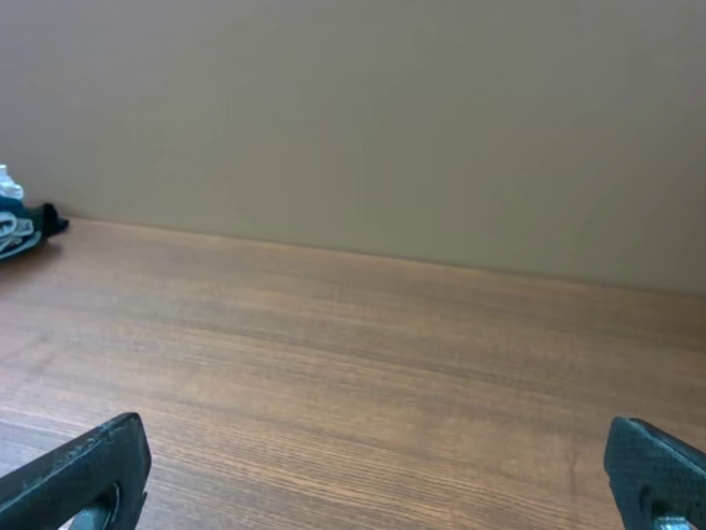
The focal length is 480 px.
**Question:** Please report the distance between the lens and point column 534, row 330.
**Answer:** 484 mm

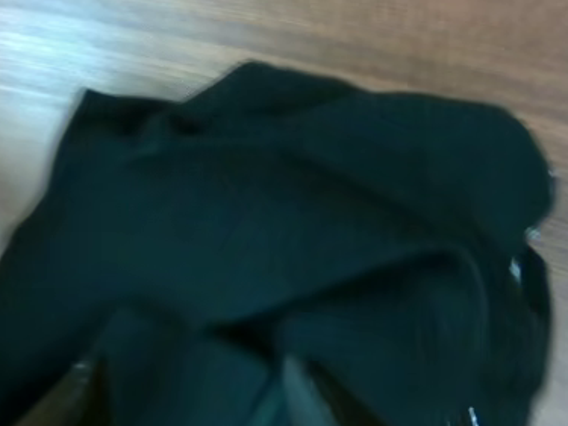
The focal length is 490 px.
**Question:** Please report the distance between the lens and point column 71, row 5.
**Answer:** 248 mm

